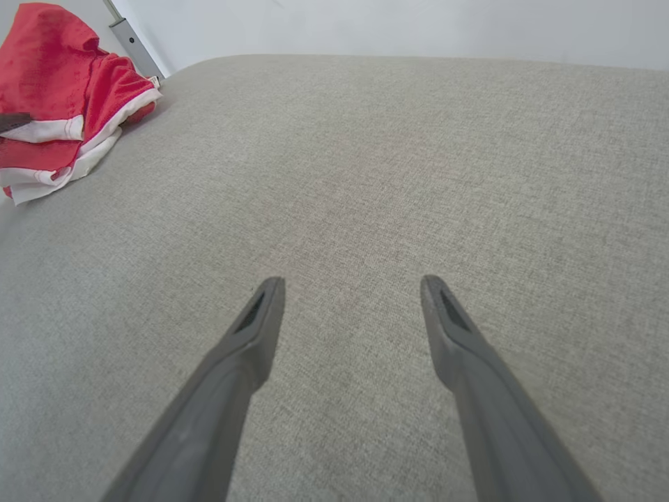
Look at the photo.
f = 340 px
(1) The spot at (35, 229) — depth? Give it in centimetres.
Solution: 30.0 centimetres.
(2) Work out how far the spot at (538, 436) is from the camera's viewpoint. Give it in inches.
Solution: 2.3 inches.
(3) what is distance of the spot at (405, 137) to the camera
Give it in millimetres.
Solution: 207 millimetres.
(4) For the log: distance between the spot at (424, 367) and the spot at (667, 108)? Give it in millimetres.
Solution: 196 millimetres.
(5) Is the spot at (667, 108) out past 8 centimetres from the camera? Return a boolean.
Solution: True
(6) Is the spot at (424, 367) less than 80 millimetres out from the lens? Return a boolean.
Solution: False
